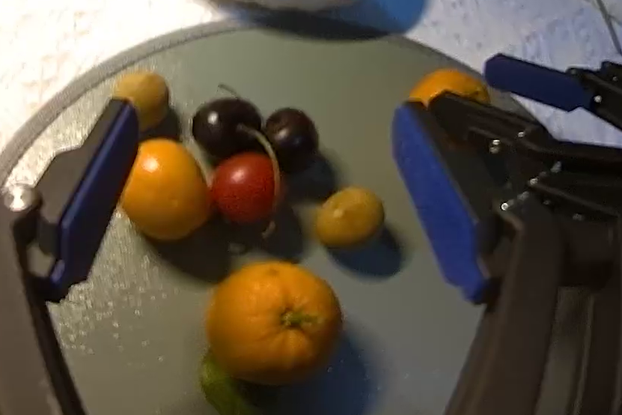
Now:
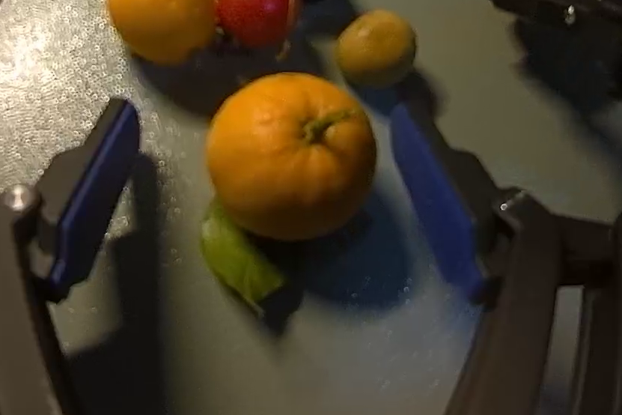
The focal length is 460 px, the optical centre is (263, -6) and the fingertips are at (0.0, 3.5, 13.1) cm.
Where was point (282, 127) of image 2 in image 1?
[266, 318]
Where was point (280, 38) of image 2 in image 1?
[266, 218]
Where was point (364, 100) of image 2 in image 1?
[338, 262]
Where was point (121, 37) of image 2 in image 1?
[130, 219]
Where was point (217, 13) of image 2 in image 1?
[211, 196]
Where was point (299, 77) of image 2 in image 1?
[281, 269]
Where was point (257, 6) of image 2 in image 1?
[246, 193]
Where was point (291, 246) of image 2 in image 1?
[273, 389]
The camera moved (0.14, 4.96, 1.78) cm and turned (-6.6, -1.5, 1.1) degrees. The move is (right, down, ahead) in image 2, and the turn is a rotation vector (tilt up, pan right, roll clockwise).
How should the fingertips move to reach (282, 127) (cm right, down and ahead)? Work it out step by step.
Same point in image 1: (266, 318)
Lens distortion: too large to triangulate
Depth by eye ≈ 10.0 cm
Right of the camera = (x - centre x) * depth / focal length = (282 - 263) * 10.0 / 460 = 0.4 cm
Down from the camera = (y - centre y) * depth / focal length = (127 - (-6)) * 10.0 / 460 = 2.9 cm
From the fingertips = (right, down, depth) - fingertips = (0.4, 2.9, 10.0) - (0.0, 3.5, 13.1) = (0.4, -0.6, -3.1) cm
Would closing now pinch that exact spot? maybe
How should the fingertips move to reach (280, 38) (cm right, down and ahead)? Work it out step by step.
Same point in image 1: (266, 218)
Lens distortion: too large to triangulate
Depth by eye ≈ 14.7 cm
Right of the camera = (x - centre x) * depth / focal length = (280 - 263) * 14.7 / 460 = 0.5 cm
Down from the camera = (y - centre y) * depth / focal length = (38 - (-6)) * 14.7 / 460 = 1.4 cm
From the fingertips = (right, down, depth) - fingertips = (0.5, 1.4, 14.7) - (0.0, 3.5, 13.1) = (0.5, -2.1, 1.6) cm
Would closing now pinch that exact spot? no
